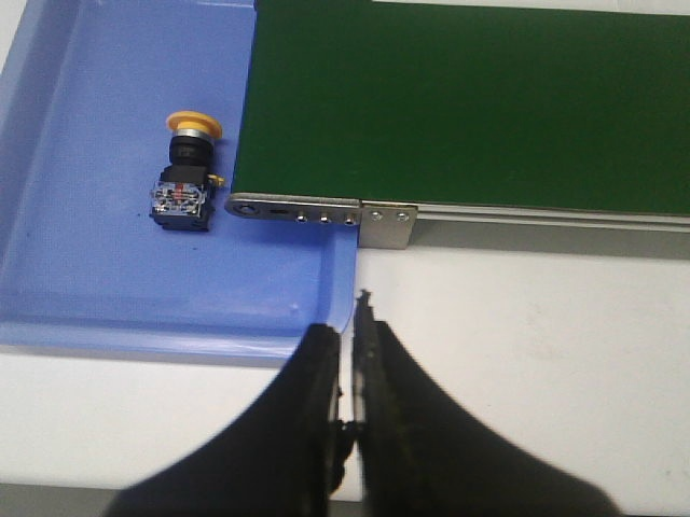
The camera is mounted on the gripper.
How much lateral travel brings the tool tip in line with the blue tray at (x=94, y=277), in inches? Should be 6.5 in left.
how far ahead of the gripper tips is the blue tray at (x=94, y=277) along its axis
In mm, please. 233 mm from the fingertips.
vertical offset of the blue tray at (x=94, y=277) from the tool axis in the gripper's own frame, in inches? You'd move 3.1 in down.
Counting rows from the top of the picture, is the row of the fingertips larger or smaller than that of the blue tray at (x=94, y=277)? The row number is larger for the fingertips.
